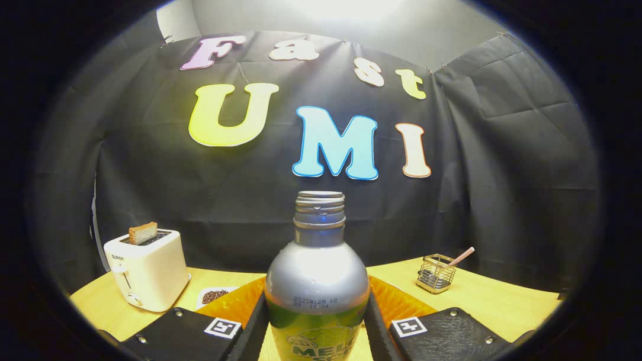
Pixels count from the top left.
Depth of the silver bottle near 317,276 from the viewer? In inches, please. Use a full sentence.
The distance between the lens and the silver bottle near 317,276 is 3.3in.
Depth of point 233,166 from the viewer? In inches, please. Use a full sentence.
The distance between the lens and point 233,166 is 21.5in.
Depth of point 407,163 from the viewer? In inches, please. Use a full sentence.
The distance between the lens and point 407,163 is 29.5in.
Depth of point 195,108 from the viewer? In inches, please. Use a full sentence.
The distance between the lens and point 195,108 is 20.9in.
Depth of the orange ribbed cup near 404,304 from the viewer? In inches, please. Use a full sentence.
The distance between the lens and the orange ribbed cup near 404,304 is 3.2in.
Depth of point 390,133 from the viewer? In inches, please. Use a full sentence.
The distance between the lens and point 390,133 is 29.4in.
